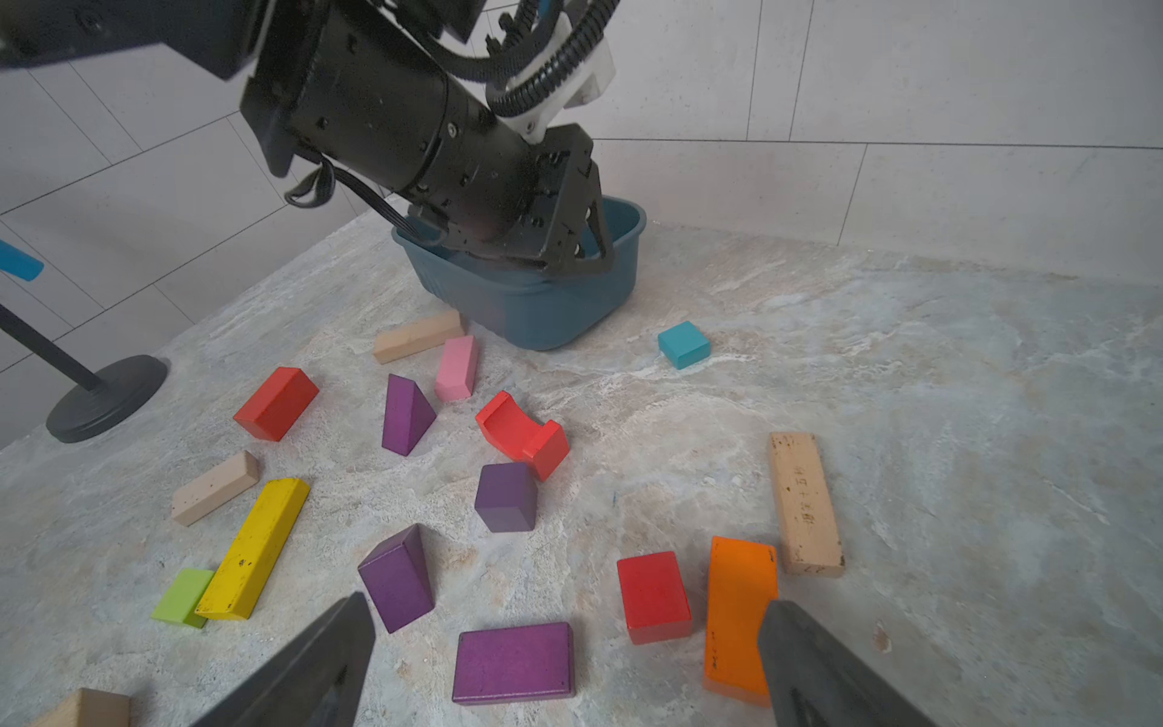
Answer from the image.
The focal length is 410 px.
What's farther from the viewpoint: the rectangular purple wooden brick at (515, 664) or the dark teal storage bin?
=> dark teal storage bin
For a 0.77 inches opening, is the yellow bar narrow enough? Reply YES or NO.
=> NO.
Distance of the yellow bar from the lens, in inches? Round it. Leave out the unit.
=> 10
